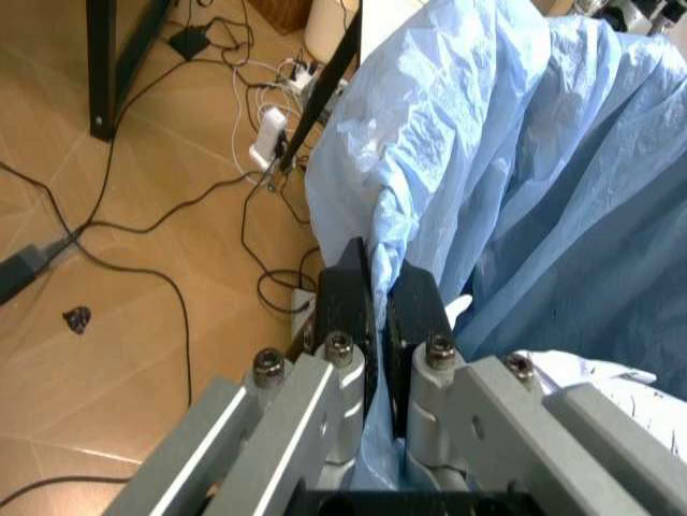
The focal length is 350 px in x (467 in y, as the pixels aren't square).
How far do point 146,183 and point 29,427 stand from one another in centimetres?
56.4

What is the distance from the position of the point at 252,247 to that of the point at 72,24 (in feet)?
2.827

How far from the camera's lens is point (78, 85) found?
1.091 m

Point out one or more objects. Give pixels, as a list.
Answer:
- crinkled light-blue bag (515, 184)

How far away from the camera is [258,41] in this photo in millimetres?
1672

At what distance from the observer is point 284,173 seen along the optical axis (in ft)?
4.417

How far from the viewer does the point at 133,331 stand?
0.864 meters

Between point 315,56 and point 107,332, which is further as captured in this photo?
point 315,56

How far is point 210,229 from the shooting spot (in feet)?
3.604

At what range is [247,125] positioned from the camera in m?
1.385

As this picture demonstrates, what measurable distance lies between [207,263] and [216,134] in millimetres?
434

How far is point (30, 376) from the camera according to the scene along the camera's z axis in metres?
0.733

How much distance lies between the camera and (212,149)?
4.072ft

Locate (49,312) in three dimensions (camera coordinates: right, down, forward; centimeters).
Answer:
(-67.9, 9.3, 79.7)

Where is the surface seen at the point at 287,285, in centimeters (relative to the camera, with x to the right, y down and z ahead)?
(-18.1, 6.5, 114.7)

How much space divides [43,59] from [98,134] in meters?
0.276

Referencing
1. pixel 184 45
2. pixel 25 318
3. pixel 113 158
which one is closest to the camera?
pixel 25 318

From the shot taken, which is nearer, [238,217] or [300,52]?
[238,217]
